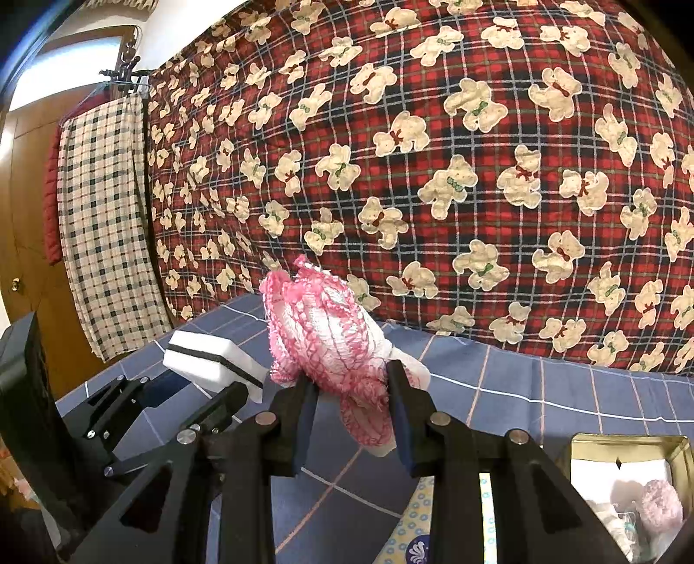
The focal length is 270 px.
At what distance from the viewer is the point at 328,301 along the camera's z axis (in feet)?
0.363

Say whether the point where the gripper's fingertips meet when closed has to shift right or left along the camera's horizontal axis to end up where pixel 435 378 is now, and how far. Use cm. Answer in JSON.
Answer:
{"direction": "right", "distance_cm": 10.7}

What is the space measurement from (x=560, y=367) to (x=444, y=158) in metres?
0.327

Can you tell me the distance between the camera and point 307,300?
109 mm

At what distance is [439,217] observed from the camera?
0.313m

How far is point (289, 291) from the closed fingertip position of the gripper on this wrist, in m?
0.051

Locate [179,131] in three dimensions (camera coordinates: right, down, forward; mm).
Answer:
(-463, -455, 505)

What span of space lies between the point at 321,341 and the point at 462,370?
27.9cm

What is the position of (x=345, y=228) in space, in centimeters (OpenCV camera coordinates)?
(-0.7, -10.6, 39.1)

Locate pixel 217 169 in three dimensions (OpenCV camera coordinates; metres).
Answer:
(-0.289, -0.281, 0.479)

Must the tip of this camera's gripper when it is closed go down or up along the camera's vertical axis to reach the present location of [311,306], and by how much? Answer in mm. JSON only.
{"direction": "up", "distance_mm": 33}

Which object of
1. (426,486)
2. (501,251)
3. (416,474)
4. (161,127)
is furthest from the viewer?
(161,127)

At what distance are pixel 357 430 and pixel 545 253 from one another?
12.13 inches

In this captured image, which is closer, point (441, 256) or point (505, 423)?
point (505, 423)

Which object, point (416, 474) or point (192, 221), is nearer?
point (416, 474)

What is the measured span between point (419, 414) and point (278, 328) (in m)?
0.067

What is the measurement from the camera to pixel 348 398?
0.111 m

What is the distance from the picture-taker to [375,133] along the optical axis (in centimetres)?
30.2

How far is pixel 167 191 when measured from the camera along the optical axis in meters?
0.659

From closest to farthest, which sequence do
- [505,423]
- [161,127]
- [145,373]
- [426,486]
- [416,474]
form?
[416,474] → [426,486] → [505,423] → [145,373] → [161,127]

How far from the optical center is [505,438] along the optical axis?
6.5cm

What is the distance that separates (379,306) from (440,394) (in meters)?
0.183

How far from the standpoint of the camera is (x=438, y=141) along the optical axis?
26.8cm

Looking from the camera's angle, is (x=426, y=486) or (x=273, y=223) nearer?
(x=426, y=486)

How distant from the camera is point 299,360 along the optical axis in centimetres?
10.8

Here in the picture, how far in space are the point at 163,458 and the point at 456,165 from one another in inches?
13.85

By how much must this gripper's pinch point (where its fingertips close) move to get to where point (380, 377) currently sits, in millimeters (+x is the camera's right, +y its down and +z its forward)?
(12, -2, -17)
